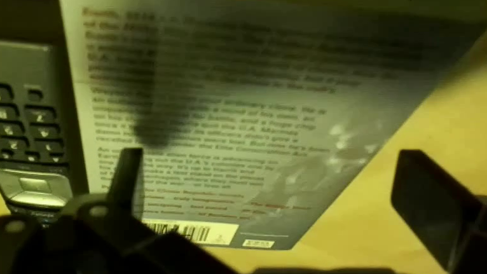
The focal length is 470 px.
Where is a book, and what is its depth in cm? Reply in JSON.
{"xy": [266, 35], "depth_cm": 11.6}
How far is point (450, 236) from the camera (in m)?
0.127
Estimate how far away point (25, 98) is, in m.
0.158
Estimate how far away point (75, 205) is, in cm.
11.9
